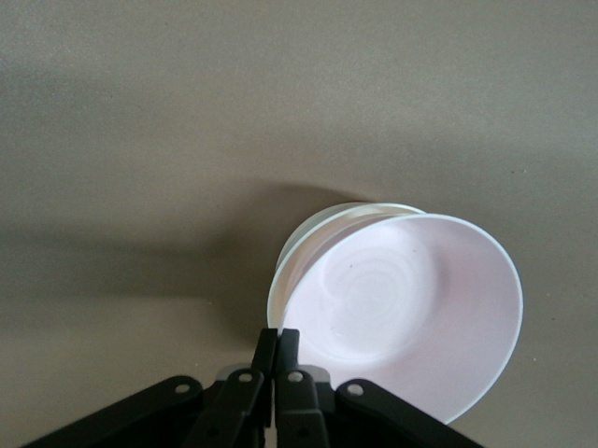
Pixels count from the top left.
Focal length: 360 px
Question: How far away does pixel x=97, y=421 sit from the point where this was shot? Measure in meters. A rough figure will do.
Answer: Roughly 0.09 m.

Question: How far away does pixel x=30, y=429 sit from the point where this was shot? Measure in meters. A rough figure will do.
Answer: Roughly 0.23 m.

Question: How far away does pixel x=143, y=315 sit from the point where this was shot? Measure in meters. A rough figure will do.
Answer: Roughly 0.22 m.

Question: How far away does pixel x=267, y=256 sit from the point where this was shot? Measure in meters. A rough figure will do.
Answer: Roughly 0.23 m.

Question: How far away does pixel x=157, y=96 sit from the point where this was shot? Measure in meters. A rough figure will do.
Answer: Roughly 0.19 m.

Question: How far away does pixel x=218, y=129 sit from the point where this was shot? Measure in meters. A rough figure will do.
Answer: Roughly 0.20 m.

